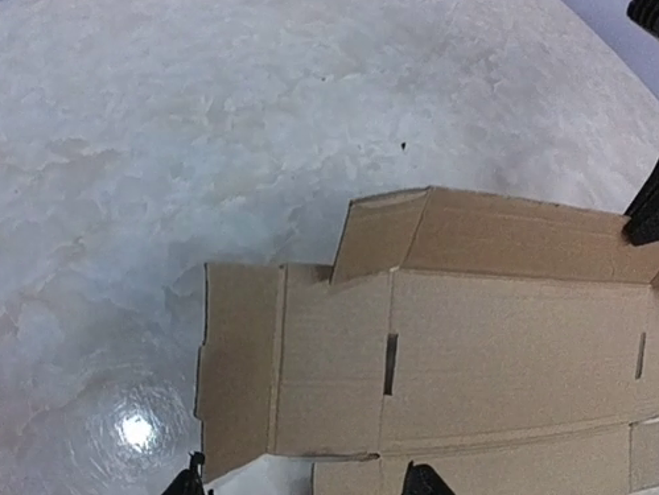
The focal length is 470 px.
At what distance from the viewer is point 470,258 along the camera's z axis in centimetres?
21.7

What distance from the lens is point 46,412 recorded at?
0.181m

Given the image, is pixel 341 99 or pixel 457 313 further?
pixel 341 99

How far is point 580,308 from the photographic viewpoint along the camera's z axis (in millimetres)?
239

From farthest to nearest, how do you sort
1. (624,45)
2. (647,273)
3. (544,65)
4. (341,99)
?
(624,45) → (544,65) → (341,99) → (647,273)

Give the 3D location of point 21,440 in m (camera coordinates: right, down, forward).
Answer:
(-0.142, 0.090, 0.171)

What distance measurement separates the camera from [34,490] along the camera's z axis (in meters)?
0.163

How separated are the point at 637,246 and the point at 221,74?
285mm

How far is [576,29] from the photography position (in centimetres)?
52.0

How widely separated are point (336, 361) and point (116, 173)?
16.3 centimetres

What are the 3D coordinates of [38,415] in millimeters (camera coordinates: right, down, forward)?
(-135, 79, 179)

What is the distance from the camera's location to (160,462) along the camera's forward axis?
18.7cm

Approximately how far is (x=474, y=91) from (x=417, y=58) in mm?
56

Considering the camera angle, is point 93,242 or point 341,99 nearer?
point 93,242

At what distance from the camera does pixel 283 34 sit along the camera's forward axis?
0.342 metres

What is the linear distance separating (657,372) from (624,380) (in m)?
0.034

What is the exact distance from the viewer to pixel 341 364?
0.206 m

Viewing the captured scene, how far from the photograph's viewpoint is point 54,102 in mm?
260

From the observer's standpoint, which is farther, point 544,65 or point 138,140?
point 544,65

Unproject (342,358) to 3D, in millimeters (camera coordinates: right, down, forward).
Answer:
(6, 50, 207)

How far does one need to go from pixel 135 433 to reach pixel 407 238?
15.2 cm

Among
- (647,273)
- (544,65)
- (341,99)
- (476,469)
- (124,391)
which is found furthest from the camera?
(544,65)

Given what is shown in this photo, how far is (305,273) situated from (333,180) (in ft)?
0.320
